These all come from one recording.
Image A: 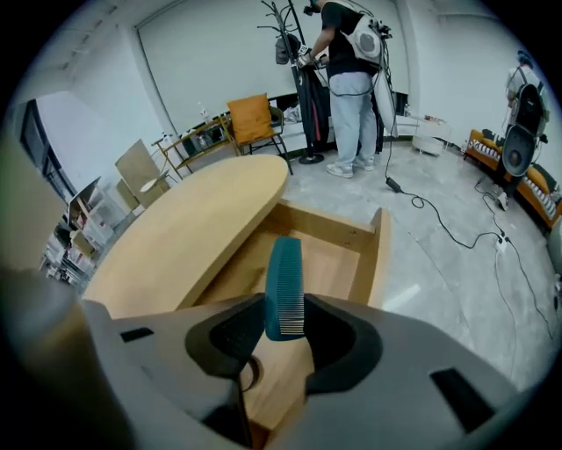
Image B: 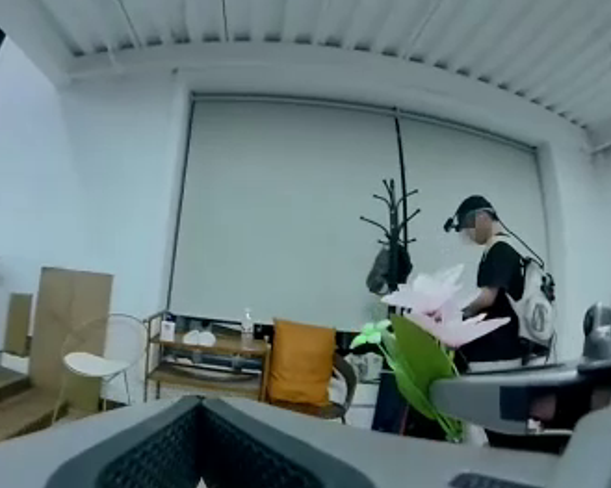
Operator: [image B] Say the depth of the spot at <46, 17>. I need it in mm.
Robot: About 1180 millimetres.
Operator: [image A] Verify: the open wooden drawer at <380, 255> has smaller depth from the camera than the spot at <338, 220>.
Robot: yes
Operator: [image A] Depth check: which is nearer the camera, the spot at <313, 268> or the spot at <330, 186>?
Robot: The spot at <313, 268> is nearer the lens.
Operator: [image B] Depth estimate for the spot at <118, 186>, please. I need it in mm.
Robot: 1659 millimetres, roughly.
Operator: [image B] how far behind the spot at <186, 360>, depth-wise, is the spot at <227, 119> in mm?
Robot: About 421 millimetres further away.
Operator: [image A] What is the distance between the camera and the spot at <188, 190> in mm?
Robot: The depth is 308 millimetres.
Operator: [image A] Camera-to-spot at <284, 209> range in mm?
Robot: I'd say 237 millimetres.
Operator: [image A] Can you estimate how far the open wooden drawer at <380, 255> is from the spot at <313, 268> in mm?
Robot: Looks like 109 millimetres.
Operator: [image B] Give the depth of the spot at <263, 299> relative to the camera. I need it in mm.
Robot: The depth is 1941 millimetres.
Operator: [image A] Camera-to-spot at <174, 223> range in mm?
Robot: About 201 millimetres.
